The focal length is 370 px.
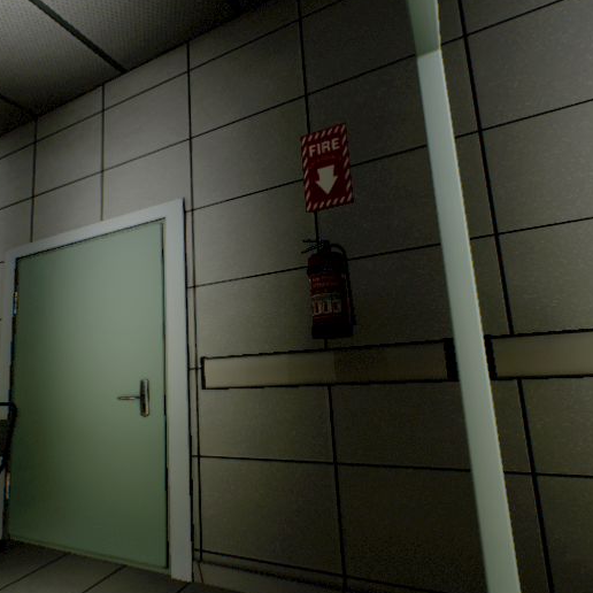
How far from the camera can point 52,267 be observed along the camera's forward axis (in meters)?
2.79

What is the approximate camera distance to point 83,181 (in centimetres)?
278

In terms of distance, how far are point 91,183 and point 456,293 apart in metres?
2.78

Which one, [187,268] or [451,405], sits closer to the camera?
[451,405]

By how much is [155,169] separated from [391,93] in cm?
157

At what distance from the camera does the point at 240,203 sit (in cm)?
216

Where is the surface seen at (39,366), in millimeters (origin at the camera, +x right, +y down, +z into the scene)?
(-1904, 515, 2716)

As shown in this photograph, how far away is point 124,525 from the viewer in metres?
2.22

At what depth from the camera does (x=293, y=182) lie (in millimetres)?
2035

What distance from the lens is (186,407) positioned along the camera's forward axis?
2117 mm

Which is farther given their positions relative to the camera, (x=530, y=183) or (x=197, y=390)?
(x=197, y=390)

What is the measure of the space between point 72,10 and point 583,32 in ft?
8.83

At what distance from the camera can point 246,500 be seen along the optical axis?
6.34ft

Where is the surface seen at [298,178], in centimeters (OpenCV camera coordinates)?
(1, -65, 203)

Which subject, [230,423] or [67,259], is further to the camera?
[67,259]

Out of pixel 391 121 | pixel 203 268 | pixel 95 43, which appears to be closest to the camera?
pixel 391 121

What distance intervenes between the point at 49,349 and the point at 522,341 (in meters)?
2.98

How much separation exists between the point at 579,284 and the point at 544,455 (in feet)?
2.25

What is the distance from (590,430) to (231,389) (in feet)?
5.28

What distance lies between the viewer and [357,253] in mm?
1838

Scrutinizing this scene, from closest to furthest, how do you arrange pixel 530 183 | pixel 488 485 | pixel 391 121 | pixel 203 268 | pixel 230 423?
pixel 488 485, pixel 530 183, pixel 391 121, pixel 230 423, pixel 203 268

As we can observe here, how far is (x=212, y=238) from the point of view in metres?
2.22

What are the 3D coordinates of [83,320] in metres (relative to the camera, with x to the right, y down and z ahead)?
(-1.50, 0.16, 2.58)
